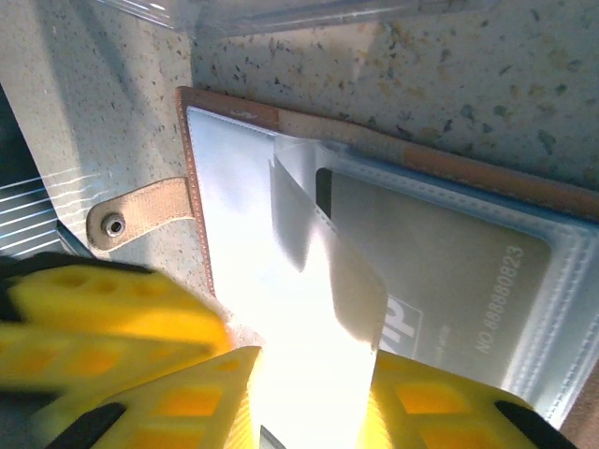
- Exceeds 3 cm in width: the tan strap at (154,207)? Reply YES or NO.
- NO
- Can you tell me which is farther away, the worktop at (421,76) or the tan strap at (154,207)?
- the tan strap
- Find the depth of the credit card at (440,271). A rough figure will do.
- ~0.08 m
